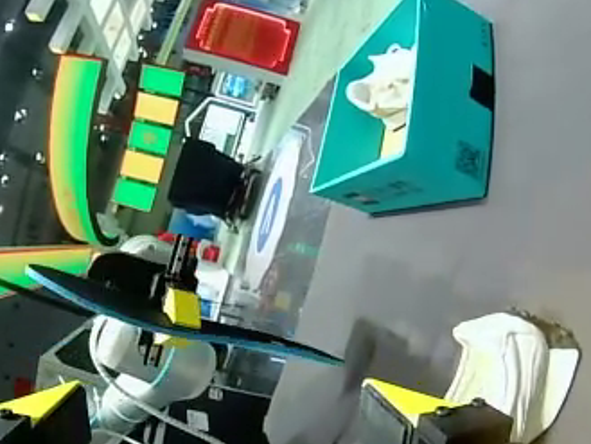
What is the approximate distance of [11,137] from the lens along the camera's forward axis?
5.808m

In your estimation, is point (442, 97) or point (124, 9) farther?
point (124, 9)

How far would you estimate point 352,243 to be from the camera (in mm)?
861

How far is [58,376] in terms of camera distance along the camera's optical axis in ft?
14.493

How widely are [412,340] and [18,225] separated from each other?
852.9cm

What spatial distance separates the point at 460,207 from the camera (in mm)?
512

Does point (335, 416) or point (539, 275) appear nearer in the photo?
point (539, 275)

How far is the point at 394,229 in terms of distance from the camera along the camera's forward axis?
2.257 feet

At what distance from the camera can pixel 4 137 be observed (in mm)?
5616

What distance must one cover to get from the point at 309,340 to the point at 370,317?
0.944 ft

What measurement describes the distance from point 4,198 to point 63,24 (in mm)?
3852

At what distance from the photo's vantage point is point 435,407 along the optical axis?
79 mm

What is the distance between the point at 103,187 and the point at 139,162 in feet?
3.383

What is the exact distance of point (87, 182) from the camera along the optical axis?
7033 mm

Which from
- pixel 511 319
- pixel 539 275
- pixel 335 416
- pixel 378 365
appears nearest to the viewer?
pixel 511 319

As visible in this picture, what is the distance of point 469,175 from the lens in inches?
17.80

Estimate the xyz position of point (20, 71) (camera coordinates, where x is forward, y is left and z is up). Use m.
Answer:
(5.505, 5.069, 3.086)

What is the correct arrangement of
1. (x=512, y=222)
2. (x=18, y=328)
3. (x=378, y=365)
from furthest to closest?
(x=18, y=328)
(x=378, y=365)
(x=512, y=222)

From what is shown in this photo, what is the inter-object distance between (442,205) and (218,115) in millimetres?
7742

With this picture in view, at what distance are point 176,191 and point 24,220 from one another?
12.114 feet

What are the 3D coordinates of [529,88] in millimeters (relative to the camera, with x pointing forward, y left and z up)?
(408, -311, 174)

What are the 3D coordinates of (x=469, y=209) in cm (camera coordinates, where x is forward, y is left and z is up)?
(49.0, -24.3, 2.1)

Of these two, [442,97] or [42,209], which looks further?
[42,209]
